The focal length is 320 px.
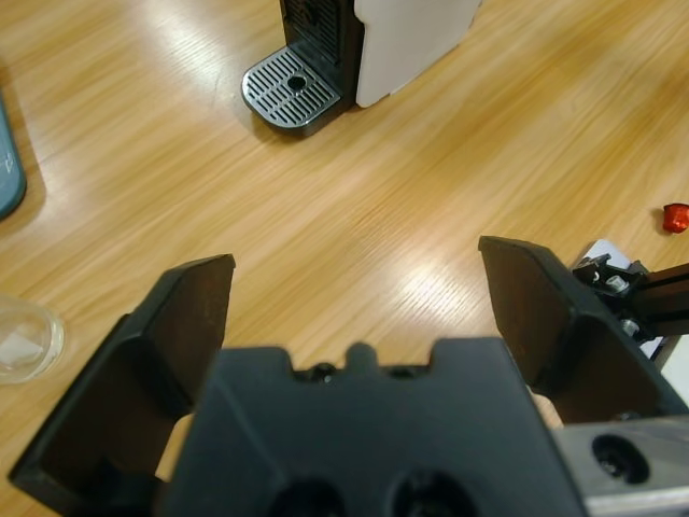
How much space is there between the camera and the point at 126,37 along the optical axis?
340mm

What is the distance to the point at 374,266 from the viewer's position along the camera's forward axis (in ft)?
1.017

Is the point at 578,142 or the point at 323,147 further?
the point at 578,142

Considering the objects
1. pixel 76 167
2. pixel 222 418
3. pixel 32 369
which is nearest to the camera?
pixel 222 418

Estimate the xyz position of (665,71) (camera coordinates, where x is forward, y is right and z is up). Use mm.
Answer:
(425, 441, 291)

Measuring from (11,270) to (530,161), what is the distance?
522 mm

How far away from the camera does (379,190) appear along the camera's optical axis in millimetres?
331

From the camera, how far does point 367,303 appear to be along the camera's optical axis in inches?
11.83

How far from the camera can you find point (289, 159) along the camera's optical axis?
0.327 meters

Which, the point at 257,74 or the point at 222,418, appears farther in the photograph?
the point at 257,74

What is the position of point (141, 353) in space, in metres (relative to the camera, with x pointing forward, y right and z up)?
(0.077, -0.051, -0.018)

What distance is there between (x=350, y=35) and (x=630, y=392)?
0.982ft

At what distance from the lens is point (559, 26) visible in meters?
0.420

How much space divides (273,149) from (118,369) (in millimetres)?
299

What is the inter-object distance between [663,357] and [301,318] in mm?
352

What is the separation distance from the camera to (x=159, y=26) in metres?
0.348

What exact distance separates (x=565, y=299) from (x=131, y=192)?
353mm

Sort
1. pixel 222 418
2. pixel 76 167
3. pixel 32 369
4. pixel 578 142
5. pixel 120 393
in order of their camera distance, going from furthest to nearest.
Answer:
pixel 578 142
pixel 76 167
pixel 32 369
pixel 120 393
pixel 222 418

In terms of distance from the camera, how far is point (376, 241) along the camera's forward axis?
1.038ft

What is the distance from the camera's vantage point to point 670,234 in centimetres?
35.7

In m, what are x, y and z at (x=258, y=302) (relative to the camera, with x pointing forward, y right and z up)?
(0.290, -0.084, -0.021)
